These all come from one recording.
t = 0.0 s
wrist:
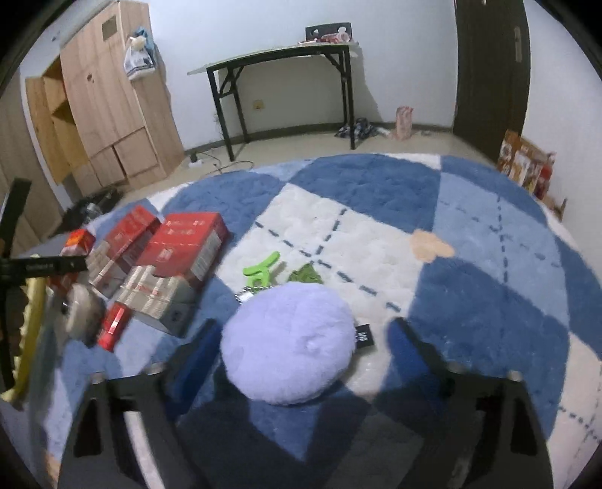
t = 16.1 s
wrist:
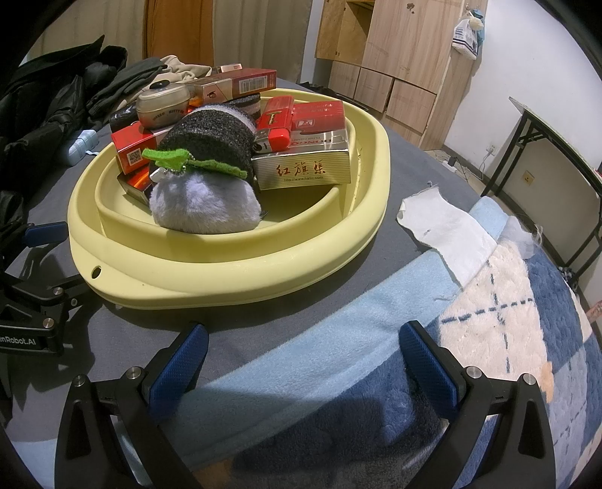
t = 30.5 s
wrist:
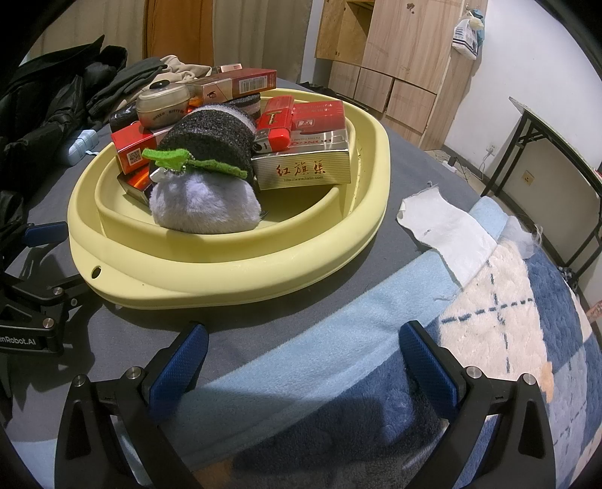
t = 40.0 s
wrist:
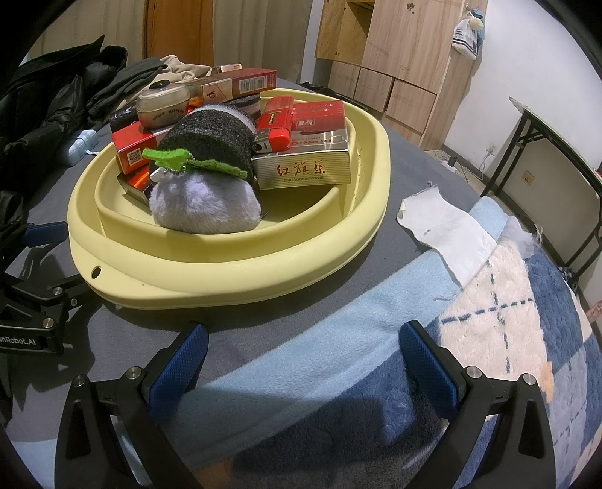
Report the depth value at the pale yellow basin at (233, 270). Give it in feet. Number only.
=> 0.3
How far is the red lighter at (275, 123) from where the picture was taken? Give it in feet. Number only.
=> 0.5
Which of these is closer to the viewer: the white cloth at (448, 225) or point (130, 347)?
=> point (130, 347)
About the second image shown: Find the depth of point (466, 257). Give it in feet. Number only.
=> 0.4
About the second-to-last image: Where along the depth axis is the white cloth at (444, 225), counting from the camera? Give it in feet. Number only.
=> 0.5
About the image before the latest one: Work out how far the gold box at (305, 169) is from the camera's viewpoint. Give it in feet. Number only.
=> 0.5
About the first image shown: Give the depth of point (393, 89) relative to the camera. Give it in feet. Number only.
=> 5.1
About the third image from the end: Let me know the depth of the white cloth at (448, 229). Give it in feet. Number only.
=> 0.5
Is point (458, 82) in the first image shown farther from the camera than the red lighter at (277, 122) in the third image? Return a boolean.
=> True
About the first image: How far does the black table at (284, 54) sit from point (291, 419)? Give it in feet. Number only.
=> 5.3
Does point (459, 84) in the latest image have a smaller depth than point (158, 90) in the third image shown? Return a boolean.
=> False
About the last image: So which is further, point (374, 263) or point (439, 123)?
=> point (439, 123)
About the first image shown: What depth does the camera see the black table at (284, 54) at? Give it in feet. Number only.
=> 3.4
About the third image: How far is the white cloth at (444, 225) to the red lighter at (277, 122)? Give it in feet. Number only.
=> 0.5
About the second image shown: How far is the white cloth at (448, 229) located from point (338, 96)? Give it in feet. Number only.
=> 6.6
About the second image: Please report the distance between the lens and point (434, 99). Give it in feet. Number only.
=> 3.7
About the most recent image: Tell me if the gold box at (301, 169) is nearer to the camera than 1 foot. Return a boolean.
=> True
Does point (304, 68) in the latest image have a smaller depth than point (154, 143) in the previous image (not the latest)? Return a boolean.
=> False
